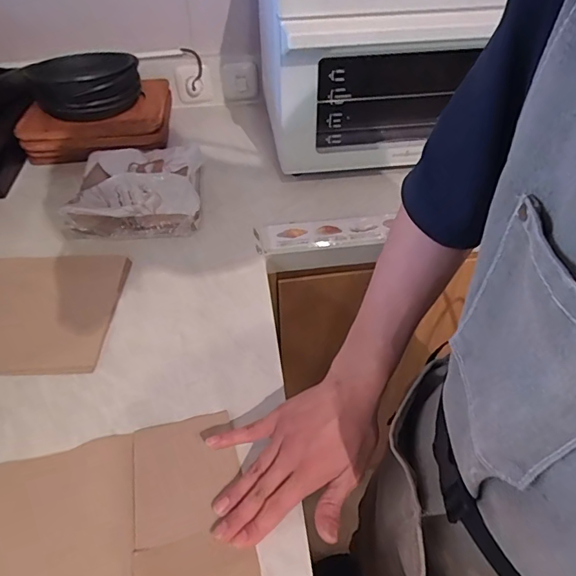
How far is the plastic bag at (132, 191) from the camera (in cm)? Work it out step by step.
Edge pixels: (62, 208), (200, 200)
Actual size: about 23.4 cm
Size in the image = sqrt((200 - 62)^2 + (208 - 200)^2) = 138 px
Focal length: about 450 px
Distance = focal length * actual size / size in the image = 450 * 23.4 / 138 = 76.3 cm
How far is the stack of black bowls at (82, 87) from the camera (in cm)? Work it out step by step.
Edge pixels: (30, 92), (140, 80)
Actual size: about 21.6 cm
Size in the image = sqrt((140 - 30)^2 + (92 - 80)^2) = 111 px
Distance = focal length * actual size / size in the image = 450 * 21.6 / 111 = 87.6 cm
